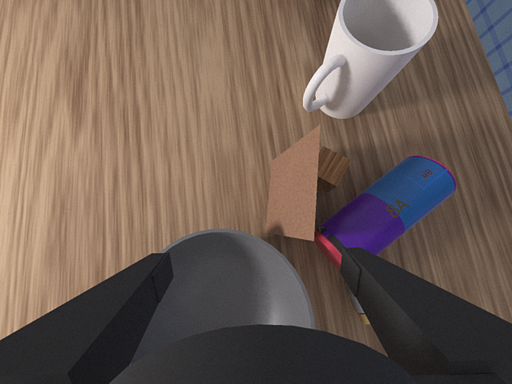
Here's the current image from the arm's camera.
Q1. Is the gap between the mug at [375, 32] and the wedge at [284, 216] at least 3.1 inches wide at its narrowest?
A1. No.

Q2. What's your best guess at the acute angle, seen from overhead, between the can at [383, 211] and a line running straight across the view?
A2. 37°.

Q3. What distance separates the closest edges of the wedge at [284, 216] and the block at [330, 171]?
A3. 0.2 inches.

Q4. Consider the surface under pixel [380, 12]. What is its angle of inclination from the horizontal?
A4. 87°.

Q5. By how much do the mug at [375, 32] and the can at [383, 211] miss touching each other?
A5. 2.9 inches.

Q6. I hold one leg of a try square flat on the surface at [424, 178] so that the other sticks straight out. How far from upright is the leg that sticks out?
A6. 13°.

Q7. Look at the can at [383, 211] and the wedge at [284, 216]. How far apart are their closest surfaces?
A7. 0.6 inches.

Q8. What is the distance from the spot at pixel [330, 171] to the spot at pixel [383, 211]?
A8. 2.4 inches.

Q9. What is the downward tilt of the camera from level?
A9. 79°.

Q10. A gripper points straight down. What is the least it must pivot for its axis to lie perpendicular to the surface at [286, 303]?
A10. 49°.

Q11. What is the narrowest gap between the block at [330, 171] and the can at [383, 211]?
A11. 0.8 inches.

